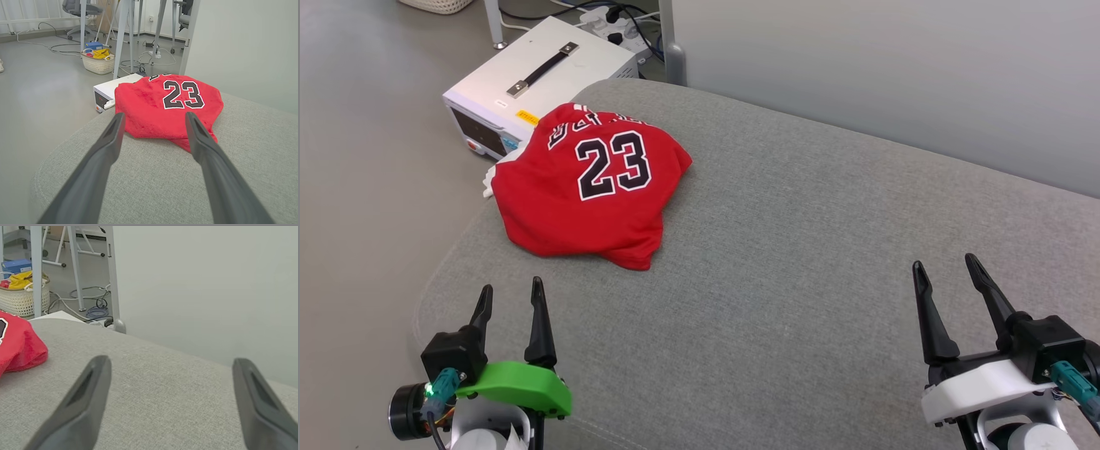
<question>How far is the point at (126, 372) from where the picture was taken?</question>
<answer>0.427 meters.</answer>
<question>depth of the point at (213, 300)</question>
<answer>0.661 meters.</answer>
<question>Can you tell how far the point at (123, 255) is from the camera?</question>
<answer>0.779 meters.</answer>
